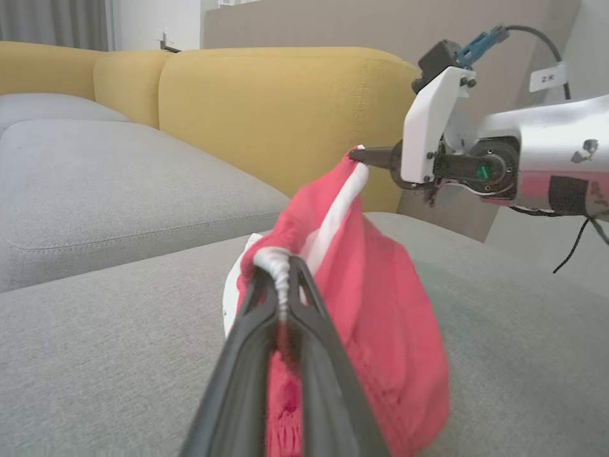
- What's the depth of the yellow backrest located at (287, 108) in this frame?
- Around 79.2 cm.
- what is distance of the spot at (123, 326) to the camera
- Around 22.1 cm.
- Looking at this photo, is the spot at (271, 85) farther from the camera than the spot at (332, 33)? Answer yes or no.
- No.
- Estimate how far the yellow backrest located at (287, 108) lies from the spot at (179, 159) in the physical scene.
- Around 30.0 cm.
- nearer the camera? the spot at (196, 122) or the spot at (179, 159)
- The spot at (179, 159).
- what depth is the spot at (197, 192) at
- Around 58.9 cm.
- How far into the scene is the spot at (25, 100), counting from the camera?
- Around 151.8 cm.
